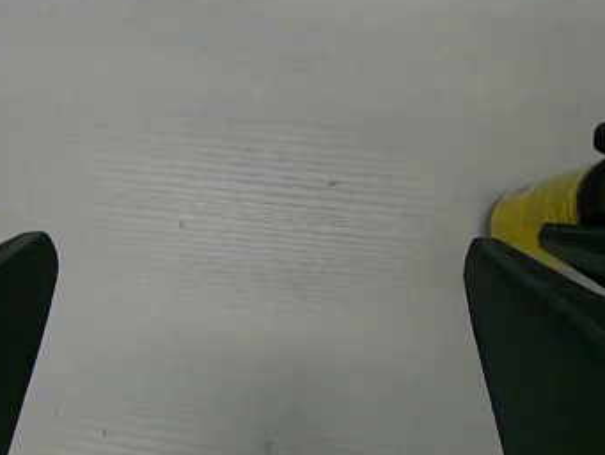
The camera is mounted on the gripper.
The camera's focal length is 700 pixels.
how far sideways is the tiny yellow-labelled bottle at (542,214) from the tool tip 0.102 meters to the right
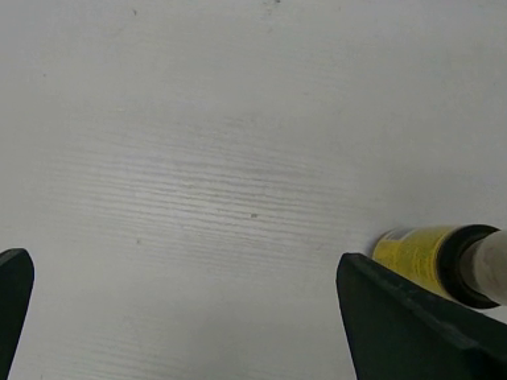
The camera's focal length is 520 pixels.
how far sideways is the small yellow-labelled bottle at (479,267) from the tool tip 0.108 meters to the right
